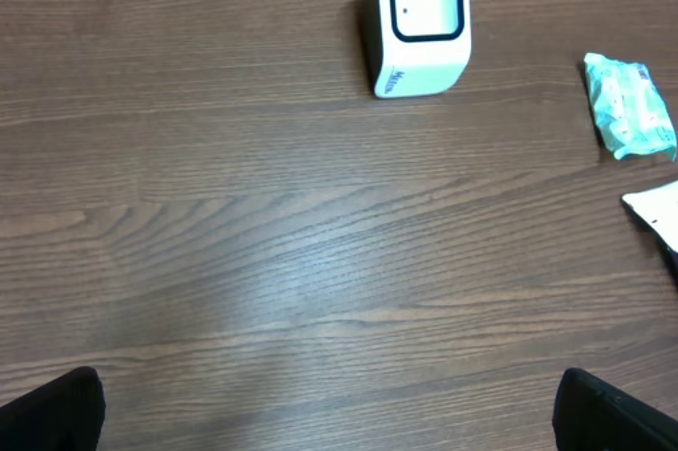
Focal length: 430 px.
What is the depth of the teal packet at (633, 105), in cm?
46.8
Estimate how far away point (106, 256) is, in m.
0.373
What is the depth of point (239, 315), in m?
0.383
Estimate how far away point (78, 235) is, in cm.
37.2
